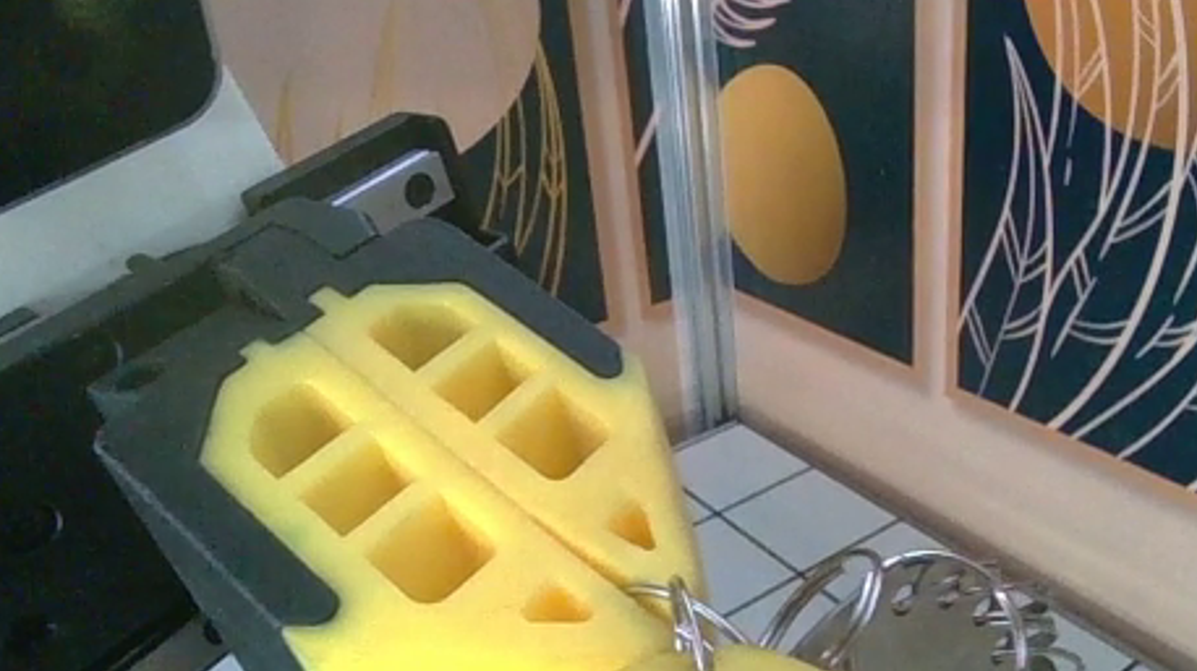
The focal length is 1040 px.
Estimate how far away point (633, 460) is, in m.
0.115
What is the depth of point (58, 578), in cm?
13.2
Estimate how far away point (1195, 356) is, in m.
0.564
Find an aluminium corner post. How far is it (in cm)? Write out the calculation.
Location: (667, 30)
Endpoints: (650, 60), (715, 56)
Span in pixels = √((715 − 650)² + (60 − 56)²) = 65 px
Real span ≈ 5.3 cm
Distance = focal length × real span / span in pixels = 1040 × 5.3 / 65 = 84.8 cm
